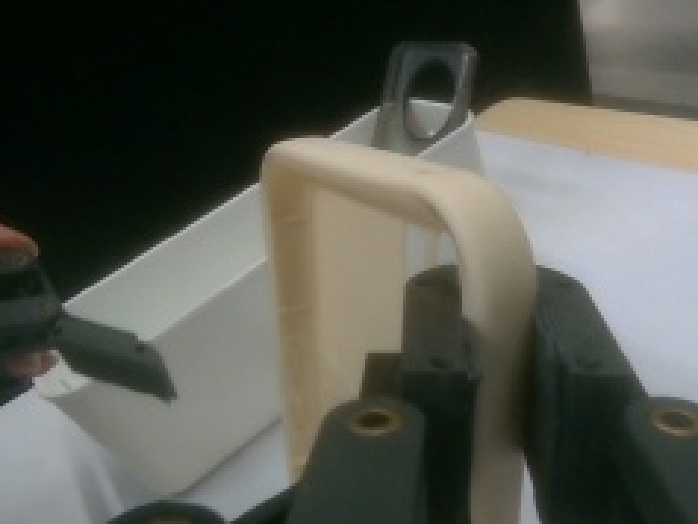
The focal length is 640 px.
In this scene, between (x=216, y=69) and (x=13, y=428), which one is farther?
(x=216, y=69)

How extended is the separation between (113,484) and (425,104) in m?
0.304

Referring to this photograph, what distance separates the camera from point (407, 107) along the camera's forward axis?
1.429 ft

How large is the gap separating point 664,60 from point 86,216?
6.419ft

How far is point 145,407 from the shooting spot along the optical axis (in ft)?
1.077

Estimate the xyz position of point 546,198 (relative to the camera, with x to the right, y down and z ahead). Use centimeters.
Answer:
(14.4, -4.6, 45.2)

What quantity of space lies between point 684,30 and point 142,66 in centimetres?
207.0

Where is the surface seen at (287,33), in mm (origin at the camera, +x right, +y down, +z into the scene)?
(-88, -338, 972)

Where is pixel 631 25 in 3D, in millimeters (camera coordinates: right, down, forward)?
(1122, -943, 2427)

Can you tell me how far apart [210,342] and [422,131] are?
0.204 meters

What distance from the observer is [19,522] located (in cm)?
39.8

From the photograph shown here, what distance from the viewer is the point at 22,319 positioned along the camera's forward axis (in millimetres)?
225

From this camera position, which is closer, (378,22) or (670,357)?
(670,357)

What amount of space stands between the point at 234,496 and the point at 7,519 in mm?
156

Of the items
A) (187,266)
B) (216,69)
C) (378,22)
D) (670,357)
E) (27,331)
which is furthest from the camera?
(378,22)

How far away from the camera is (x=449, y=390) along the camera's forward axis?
0.215 feet

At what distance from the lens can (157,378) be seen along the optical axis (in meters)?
0.224

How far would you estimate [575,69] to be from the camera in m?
1.411

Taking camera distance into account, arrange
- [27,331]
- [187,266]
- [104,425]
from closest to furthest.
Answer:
[27,331] < [104,425] < [187,266]

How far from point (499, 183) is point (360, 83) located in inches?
24.82

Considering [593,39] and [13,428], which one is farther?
[593,39]

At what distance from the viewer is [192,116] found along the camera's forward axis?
0.917m

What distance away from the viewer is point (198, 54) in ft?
2.954
